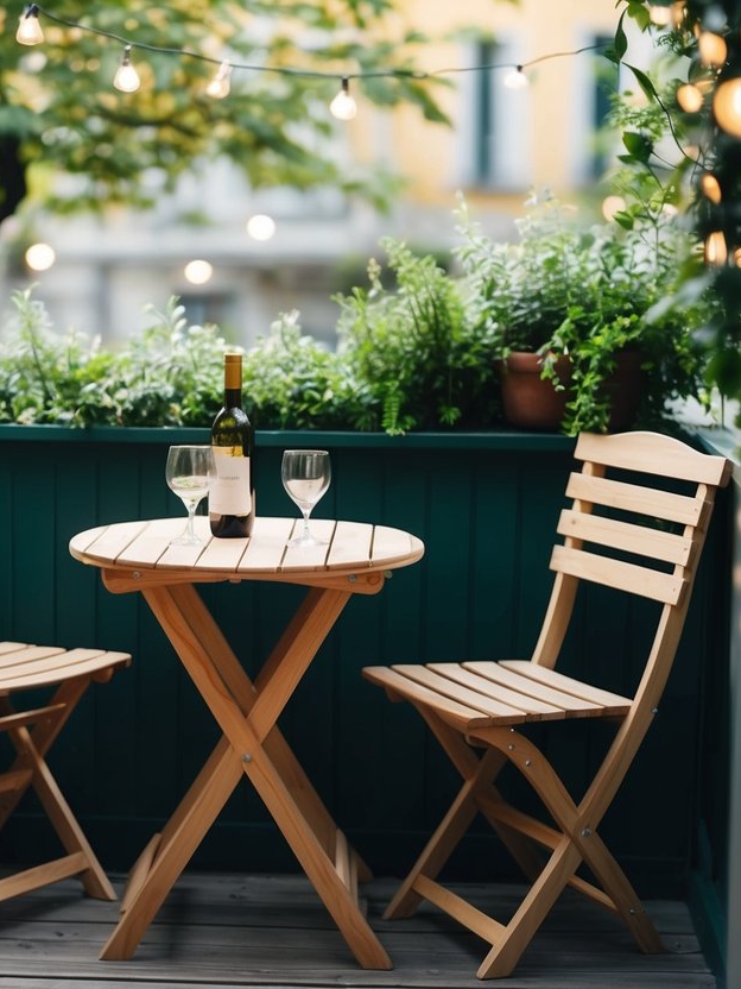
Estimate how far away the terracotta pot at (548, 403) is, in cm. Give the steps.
Edge pixels: (500, 391), (645, 386)
True size ≈ 36.4 cm
Size in pixels = √((645 - 500)² + (391 - 386)²) = 145 px
Focal length ≈ 1430 px
Depth = focal length · true size / size in pixels = 1430 · 36.4 / 145 = 359.0 cm
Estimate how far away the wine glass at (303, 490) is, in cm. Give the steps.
Edge pixels: (306, 449), (306, 544)
True size ≈ 21.6 cm
Size in pixels = 544 - 449 = 95 px
Depth = focal length · true size / size in pixels = 1430 · 21.6 / 95 = 325.1 cm
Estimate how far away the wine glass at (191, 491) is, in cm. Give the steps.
Edge pixels: (189, 445), (189, 544)
True size ≈ 22.5 cm
Size in pixels = 544 - 445 = 99 px
Depth = focal length · true size / size in pixels = 1430 · 22.5 / 99 = 325.0 cm
